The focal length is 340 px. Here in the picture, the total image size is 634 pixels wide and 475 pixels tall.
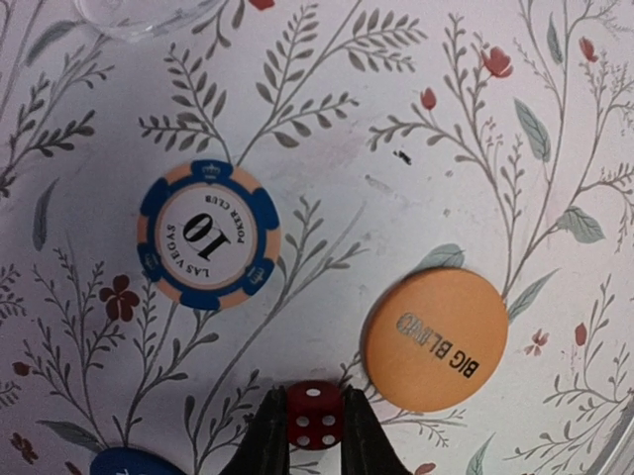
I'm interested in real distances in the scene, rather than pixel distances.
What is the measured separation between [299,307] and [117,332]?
5.8 cm

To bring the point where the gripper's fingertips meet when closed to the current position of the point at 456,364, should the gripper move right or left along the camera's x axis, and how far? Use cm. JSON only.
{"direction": "right", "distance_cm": 4.5}

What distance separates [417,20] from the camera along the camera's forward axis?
0.089 m

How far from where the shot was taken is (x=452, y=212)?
0.309ft

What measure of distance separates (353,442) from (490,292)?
0.202 ft

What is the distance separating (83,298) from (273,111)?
8.2cm

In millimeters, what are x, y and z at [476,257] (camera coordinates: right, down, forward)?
(50, 8, 96)

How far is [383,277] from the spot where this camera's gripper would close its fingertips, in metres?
0.044

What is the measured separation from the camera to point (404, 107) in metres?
0.091

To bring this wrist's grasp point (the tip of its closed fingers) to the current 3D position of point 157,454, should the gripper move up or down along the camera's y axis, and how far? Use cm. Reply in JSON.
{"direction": "down", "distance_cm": 2.8}

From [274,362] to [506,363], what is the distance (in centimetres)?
8.0

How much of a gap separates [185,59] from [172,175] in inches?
1.41

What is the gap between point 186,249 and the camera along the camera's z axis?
0.085 metres

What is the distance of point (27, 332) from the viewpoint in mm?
88

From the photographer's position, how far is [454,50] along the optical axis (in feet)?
0.298

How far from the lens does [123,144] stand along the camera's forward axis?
86mm

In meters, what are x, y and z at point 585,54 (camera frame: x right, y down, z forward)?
(0.112, -0.073, 0.094)

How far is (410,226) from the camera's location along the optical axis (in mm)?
94

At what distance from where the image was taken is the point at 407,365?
3.70 inches

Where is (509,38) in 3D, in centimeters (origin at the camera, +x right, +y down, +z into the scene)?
(6.9, -6.9, 9.2)

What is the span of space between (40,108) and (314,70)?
93 millimetres

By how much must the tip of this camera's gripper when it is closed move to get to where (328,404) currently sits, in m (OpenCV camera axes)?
(0.004, -0.006, -0.011)
